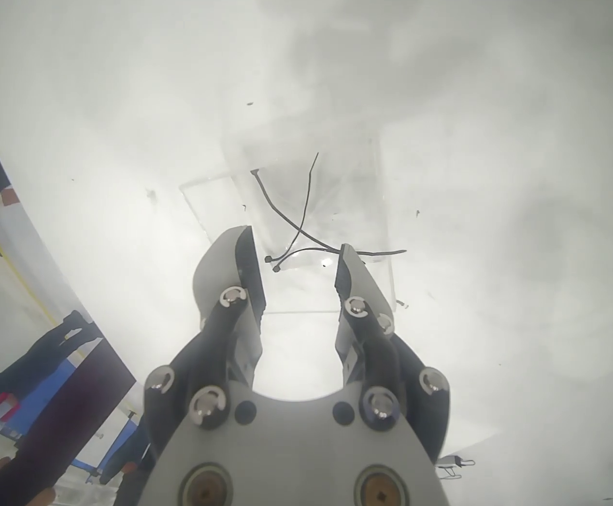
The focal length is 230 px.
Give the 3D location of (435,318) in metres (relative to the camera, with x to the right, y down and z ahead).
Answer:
(0.102, 0.052, 0.183)

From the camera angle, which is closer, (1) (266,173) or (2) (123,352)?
(1) (266,173)

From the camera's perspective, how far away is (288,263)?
18.1 centimetres

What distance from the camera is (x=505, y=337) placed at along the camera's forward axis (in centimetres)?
17.9

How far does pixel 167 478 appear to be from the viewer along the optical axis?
45mm

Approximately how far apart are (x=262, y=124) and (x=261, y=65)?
27 millimetres

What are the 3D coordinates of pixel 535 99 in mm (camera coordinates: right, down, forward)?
(101, -67, 94)

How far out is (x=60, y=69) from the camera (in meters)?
0.124

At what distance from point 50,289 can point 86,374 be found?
1.145 meters

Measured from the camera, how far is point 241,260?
105 millimetres

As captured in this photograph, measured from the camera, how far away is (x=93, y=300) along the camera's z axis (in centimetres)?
29.2

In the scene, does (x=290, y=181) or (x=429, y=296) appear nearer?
(x=290, y=181)

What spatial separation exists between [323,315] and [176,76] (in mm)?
200

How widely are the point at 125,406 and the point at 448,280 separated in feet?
17.408

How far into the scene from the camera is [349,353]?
0.264 feet

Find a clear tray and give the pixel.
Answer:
(381, 200)

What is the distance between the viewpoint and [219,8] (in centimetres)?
9.7

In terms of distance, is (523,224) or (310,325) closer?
(523,224)
